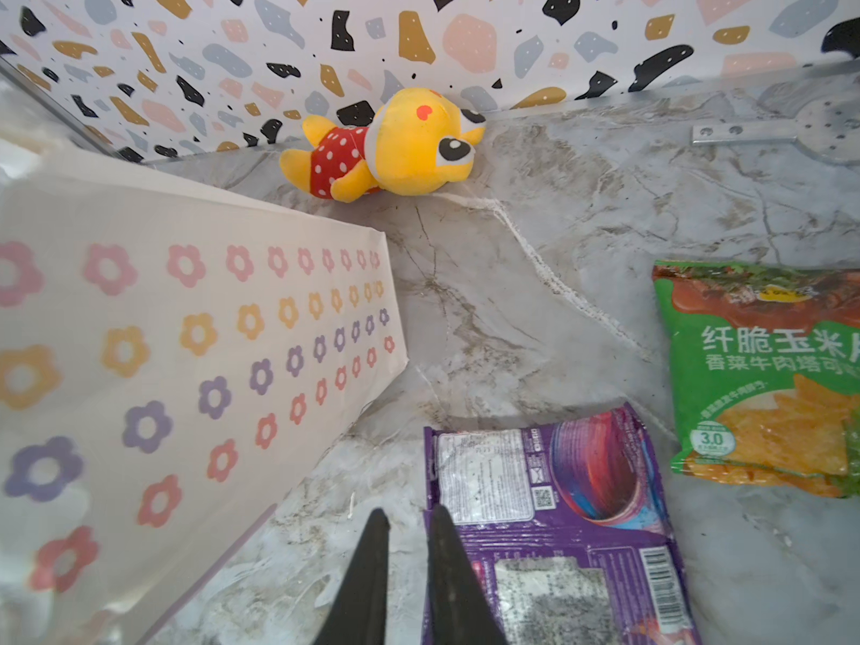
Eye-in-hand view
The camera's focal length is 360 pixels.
In relation to the green packet at (802,391), is the purple packet at (551,495) right or left in the image?

Left

To put the green packet at (802,391) at the purple packet at (551,495), which way in the frame must it move? Answer with up or down.

Down

